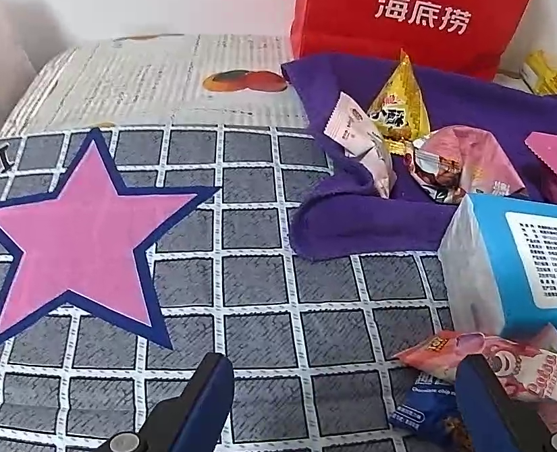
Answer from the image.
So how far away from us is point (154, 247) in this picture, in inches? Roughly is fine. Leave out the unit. 10
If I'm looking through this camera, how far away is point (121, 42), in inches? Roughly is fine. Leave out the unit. 17
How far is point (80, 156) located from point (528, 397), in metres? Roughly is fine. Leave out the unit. 0.33
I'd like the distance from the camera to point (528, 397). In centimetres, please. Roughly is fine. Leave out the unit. 15
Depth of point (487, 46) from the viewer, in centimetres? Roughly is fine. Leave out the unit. 37
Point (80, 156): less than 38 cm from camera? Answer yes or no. Yes
